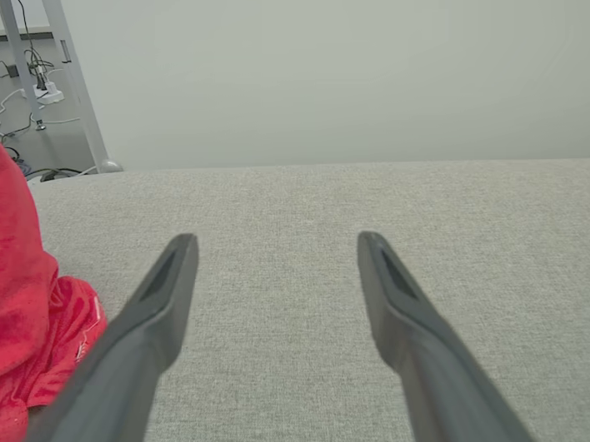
what depth is the spot at pixel column 310, row 234 at
Use mm. Somewhere near 348 mm.
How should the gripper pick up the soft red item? Pinch a raised fold of the fabric gently between the fingers and lift slowly.
Say which is more distant from the camera: the spot at pixel column 529, row 278 or the spot at pixel column 502, row 409. My answer is the spot at pixel column 529, row 278.
Let me know the depth of the pale wall seen at column 394, row 40. Use mm. The depth is 600 mm.
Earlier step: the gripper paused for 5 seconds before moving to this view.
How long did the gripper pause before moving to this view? 5 seconds
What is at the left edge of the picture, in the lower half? It is a crumpled piece of bright red fabric.
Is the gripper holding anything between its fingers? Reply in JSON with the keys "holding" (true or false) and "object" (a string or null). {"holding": false, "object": null}
